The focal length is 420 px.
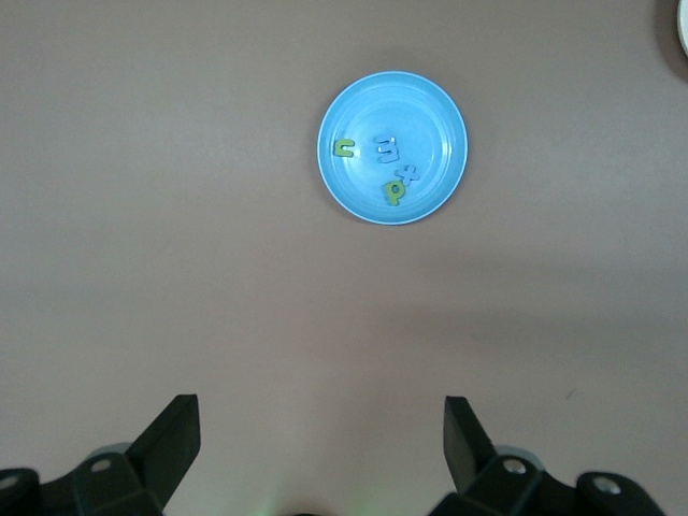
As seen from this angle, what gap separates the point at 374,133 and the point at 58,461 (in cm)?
72.3

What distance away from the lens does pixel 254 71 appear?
0.567 metres

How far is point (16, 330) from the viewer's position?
25.18 inches

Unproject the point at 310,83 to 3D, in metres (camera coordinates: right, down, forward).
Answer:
(-0.051, -0.245, 0.567)

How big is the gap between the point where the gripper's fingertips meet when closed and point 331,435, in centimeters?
53.2

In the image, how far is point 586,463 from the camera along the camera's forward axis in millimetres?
647

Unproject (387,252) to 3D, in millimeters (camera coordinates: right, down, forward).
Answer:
(58, -15, 602)

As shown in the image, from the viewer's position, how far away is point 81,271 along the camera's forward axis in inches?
24.46

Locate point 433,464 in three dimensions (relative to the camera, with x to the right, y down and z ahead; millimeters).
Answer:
(137, 320, 656)

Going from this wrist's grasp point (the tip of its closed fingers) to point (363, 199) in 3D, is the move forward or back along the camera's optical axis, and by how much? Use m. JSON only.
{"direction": "forward", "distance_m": 0.417}

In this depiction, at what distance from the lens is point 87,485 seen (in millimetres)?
97

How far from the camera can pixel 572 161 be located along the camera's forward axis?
0.573 meters

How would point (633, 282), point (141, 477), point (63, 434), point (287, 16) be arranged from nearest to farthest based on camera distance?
point (141, 477) < point (287, 16) < point (633, 282) < point (63, 434)

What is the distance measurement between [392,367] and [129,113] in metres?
0.528

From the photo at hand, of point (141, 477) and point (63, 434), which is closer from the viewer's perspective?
point (141, 477)

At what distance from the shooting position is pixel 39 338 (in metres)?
0.641

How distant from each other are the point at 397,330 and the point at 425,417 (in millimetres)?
148

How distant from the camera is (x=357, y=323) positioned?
2.037ft

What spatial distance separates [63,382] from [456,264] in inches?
24.98

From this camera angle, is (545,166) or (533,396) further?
(533,396)

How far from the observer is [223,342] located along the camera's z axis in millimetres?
633

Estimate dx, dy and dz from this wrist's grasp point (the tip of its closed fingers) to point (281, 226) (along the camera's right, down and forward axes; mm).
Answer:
(-85, -115, 436)

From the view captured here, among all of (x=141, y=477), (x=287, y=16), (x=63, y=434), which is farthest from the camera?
(x=63, y=434)

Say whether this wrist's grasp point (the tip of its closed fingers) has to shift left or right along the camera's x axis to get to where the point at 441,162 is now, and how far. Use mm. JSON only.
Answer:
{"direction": "right", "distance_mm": 139}

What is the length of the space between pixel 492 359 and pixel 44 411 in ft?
2.330

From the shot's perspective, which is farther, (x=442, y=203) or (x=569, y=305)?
(x=569, y=305)

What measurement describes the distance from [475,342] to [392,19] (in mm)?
466
